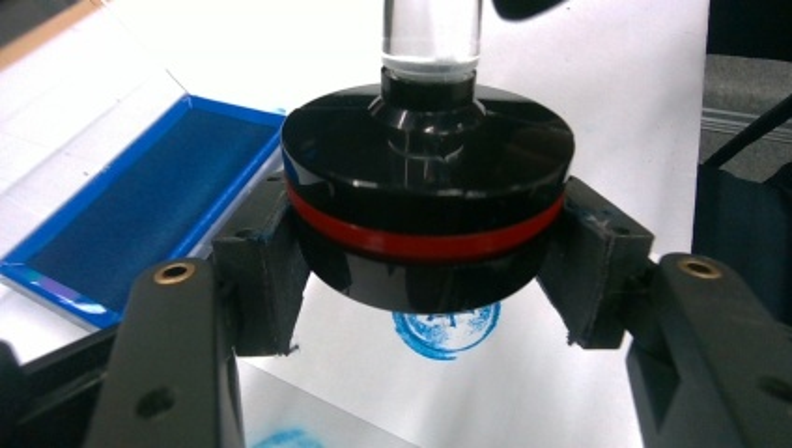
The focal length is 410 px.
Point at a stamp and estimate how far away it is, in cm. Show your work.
Pixel: (438, 335)
Edges: (402, 339), (492, 329)
Apparent size = sqrt((492 - 402)**2 + (339 - 329)**2) = 91 px
Real size ~ 3.4 cm
Distance from the camera = focal length * real size / apparent size = 410 * 3.4 / 91 = 15.3 cm
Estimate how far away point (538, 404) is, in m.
0.137
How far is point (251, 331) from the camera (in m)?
0.077
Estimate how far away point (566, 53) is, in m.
0.253
